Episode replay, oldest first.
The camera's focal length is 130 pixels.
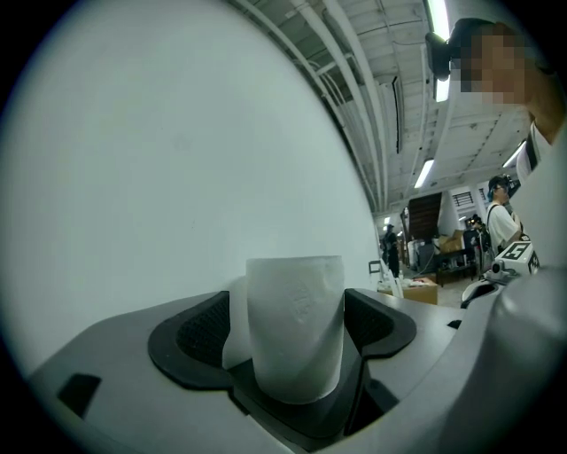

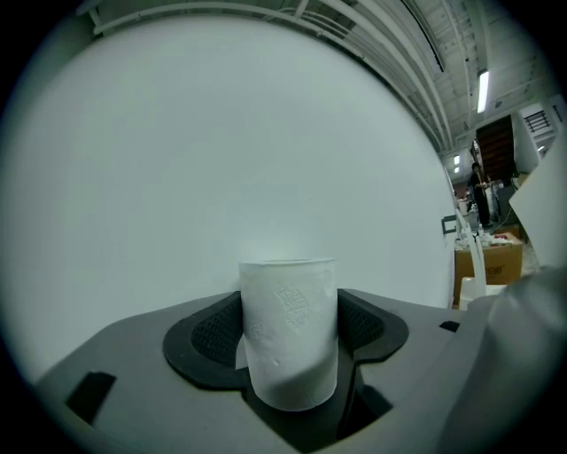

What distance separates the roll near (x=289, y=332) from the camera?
Approximately 64 mm

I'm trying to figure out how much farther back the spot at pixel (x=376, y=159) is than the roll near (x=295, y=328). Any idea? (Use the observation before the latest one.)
Approximately 1554 mm

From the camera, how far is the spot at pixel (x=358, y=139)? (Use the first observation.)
Approximately 1416 mm

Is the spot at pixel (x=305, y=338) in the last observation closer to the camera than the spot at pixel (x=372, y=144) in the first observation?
Yes

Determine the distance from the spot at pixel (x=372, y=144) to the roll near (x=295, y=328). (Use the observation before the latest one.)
Approximately 2029 mm

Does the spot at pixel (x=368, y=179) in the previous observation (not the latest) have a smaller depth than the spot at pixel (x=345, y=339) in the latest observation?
No

